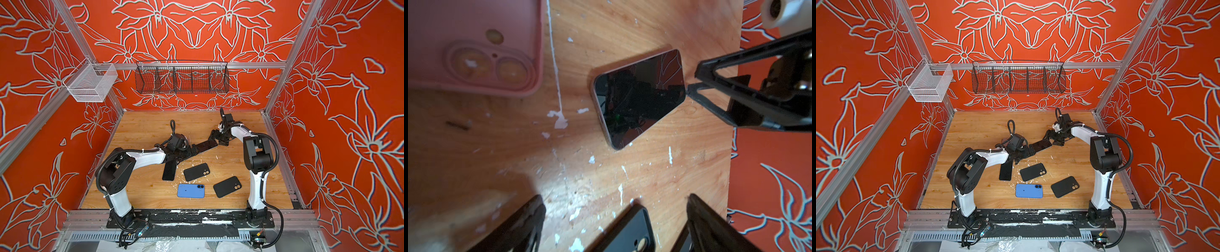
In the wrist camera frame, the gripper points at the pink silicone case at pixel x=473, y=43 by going up.
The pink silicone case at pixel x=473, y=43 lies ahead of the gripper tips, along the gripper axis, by 2.7 cm.
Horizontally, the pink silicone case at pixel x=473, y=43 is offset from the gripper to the left.
